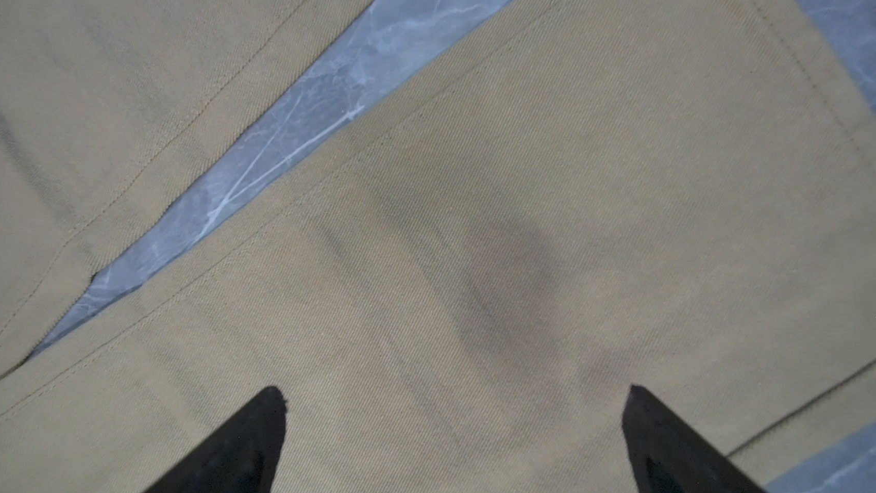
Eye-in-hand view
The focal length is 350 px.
(1) From the gripper's perspective, how far above or below its aim is the cloth at [630, 196]? (in inches)
Solution: 0.8 up
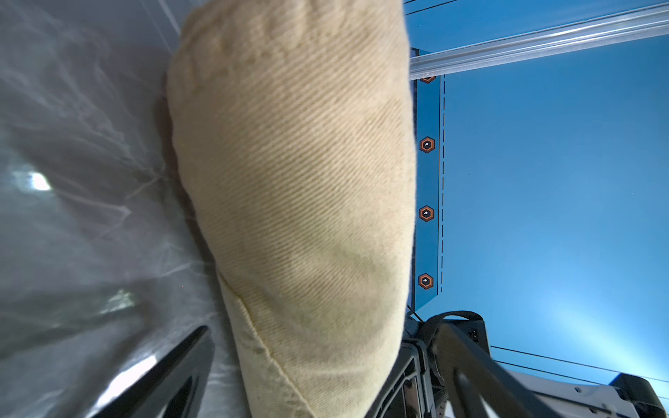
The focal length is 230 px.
(2) From the gripper's perspective, how far above or below its aim is the ribbed cloth at [289, 96]? (in inches)
Solution: 3.3 up
